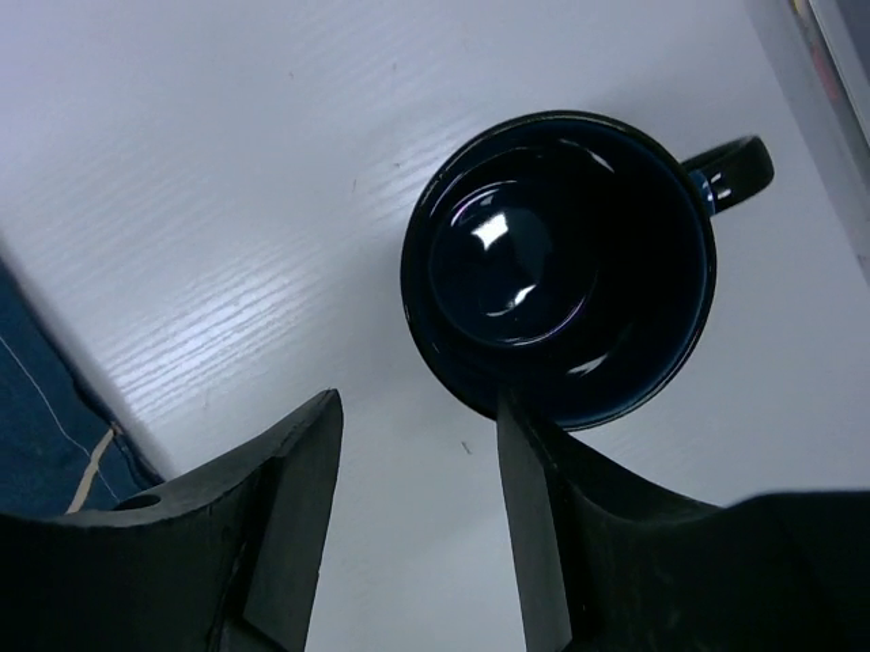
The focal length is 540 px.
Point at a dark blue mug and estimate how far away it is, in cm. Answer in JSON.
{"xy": [560, 250], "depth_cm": 22.7}
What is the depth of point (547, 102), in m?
0.222
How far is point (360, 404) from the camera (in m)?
0.236
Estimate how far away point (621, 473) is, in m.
0.086
